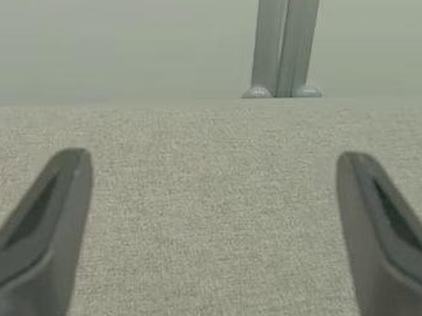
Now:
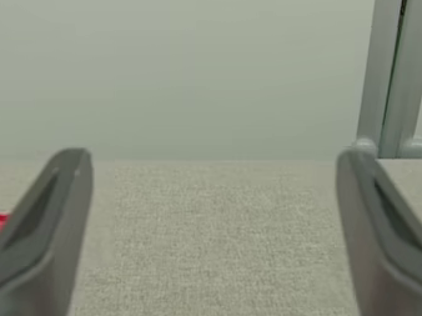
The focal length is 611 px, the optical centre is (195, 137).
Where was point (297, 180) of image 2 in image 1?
[176, 117]
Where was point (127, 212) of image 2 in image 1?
out of view
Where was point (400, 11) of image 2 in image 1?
out of view
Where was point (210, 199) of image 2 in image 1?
[86, 136]
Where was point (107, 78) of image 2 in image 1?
out of view
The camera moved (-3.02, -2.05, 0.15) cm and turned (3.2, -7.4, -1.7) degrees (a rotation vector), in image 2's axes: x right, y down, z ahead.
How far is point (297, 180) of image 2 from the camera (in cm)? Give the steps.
In image 1: (176, 117)
Lens distortion: small
Corrected for the turn = (176, 117) rotated by (-3.2, 7.4, 1.7) degrees = (255, 152)
Shift in x = 255 − 297 = -42 px
Pixels from centre = 255 − 195 = 60 px
Depth = (focal length × move right − pixels from centre × move ahead) / shift = (611 × (-3.02) − 60 × 0.15) / (-42) = (-1845.22 − 9) / (-42) = -1854.22 / (-42) = 44.1 cm
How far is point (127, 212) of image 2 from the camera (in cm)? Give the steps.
In image 1: out of view, so can't triangulate
Estimated depth ≈ 38.9 cm
